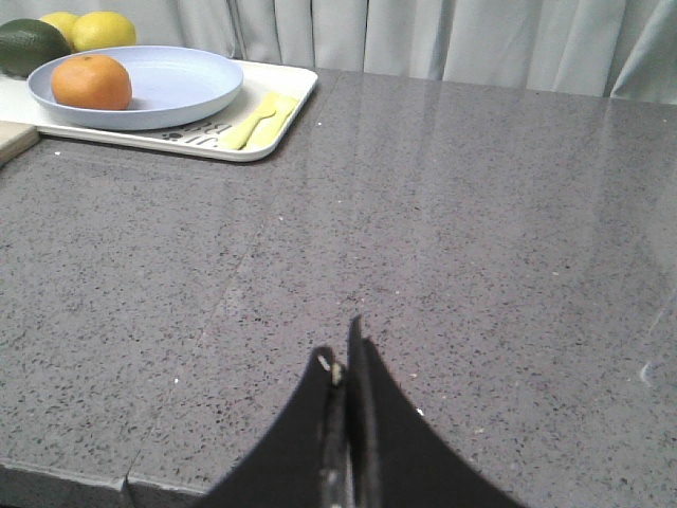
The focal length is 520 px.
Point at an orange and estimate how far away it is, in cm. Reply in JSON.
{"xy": [92, 82], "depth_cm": 50.6}
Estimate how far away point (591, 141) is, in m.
0.590
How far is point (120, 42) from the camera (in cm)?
67.6
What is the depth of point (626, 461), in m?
0.262
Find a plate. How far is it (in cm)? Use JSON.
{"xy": [182, 85], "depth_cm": 65.5}
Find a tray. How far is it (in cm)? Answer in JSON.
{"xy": [194, 138], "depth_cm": 53.1}
